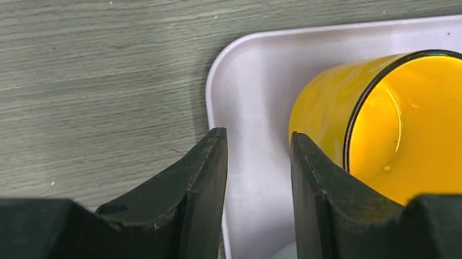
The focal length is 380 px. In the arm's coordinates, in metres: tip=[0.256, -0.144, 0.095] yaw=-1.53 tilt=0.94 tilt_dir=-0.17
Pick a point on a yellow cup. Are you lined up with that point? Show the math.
Yellow cup: at (420, 122)
Spot straight below the gripper: (221, 127)
Offset right in the picture ~ 0.113 m
Offset up in the picture ~ 0.003 m
Picture right, in the arm's axes = (cos(yaw), sin(yaw)) = (cos(-1.53), sin(-1.53)) = (0.041, -0.999)
Picture up, in the arm's axes = (-sin(yaw), cos(yaw)) = (0.999, 0.041)
Move = offset right * picture right + offset up * picture up = 0.113 * (0.041, -0.999) + 0.003 * (0.999, 0.041) = (0.008, -0.113) m
Goal = tip + move = (0.256, -0.144) + (0.008, -0.113) = (0.264, -0.257) m
Length of the move = sqrt(0.008**2 + (-0.113)**2) = 0.113 m
Lined up (within 0.02 m)? 0.113 >= 0.02, so no
